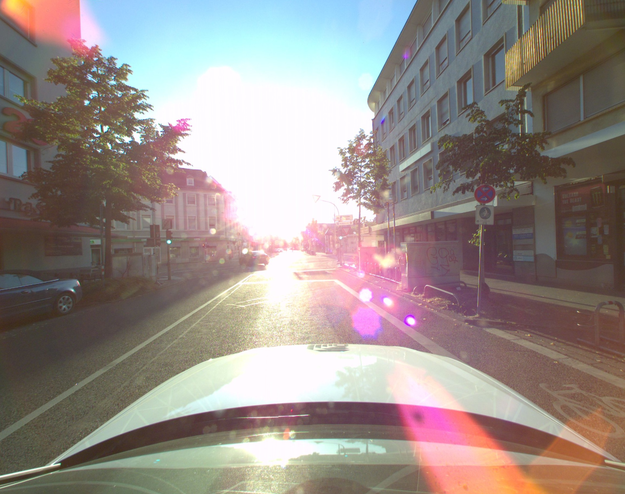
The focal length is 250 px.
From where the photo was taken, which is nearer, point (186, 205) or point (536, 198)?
point (536, 198)

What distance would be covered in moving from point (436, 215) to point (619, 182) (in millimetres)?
6432

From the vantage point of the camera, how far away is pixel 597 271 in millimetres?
7136

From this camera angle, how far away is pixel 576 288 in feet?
23.4

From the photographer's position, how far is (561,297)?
20.8 ft

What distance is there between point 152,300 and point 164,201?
14.2ft

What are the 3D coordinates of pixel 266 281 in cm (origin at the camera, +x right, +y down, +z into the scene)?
(-218, 166, 1238)

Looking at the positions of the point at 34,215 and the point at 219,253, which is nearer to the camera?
the point at 34,215

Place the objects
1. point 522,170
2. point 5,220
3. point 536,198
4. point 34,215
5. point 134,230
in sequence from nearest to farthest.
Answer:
point 522,170, point 536,198, point 5,220, point 34,215, point 134,230

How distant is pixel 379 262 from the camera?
12580 mm

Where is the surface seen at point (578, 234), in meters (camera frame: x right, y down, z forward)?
(8.37, -0.38, 7.61)

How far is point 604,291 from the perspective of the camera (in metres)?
6.58

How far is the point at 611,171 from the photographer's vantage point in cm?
671

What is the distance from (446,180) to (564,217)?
4.93m

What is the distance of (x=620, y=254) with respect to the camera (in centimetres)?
661

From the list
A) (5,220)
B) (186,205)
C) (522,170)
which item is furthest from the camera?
(186,205)

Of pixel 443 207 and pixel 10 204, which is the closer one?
pixel 10 204

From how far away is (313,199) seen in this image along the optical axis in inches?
857

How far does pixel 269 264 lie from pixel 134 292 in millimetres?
14488

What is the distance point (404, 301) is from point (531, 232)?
6208 millimetres

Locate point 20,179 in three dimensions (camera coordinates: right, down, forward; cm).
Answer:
(-1215, -278, 1121)

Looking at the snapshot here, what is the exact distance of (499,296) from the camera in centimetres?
663

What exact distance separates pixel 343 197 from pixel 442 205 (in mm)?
5899
